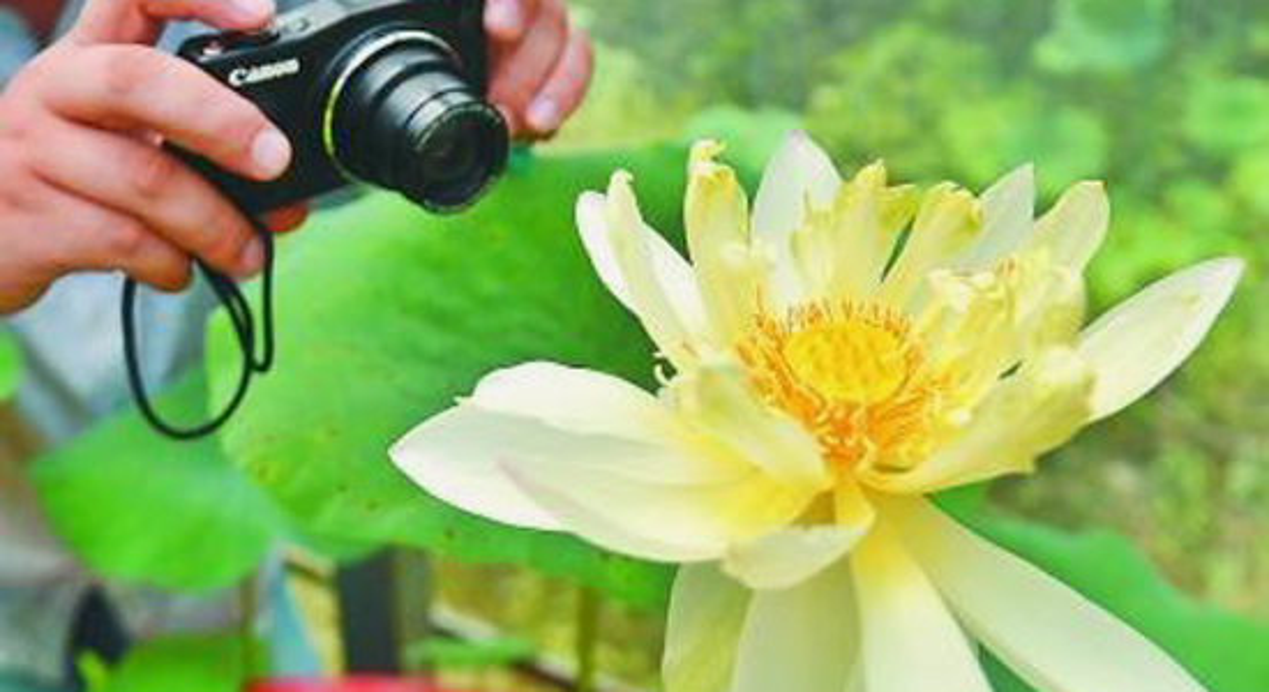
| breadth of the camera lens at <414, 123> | 4.4 centimeters |
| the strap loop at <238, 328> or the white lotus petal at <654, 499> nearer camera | the white lotus petal |
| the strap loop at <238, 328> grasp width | 5.4 centimeters |
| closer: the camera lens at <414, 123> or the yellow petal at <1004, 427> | the yellow petal |
